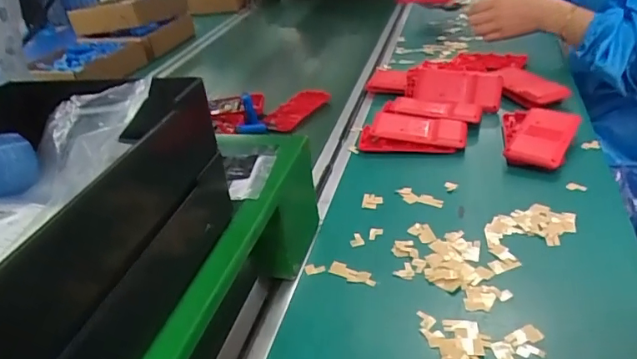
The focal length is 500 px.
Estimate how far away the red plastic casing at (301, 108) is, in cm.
80.4
